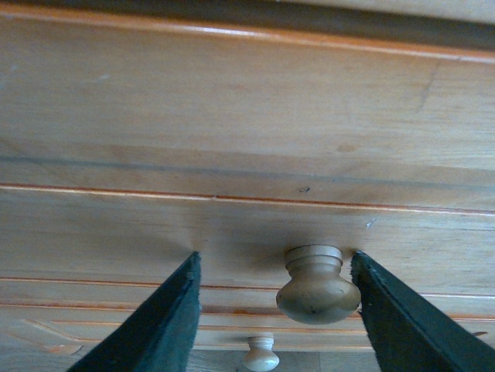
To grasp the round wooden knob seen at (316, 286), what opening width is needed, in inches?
0.8

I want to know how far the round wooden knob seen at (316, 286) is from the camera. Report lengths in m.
0.088

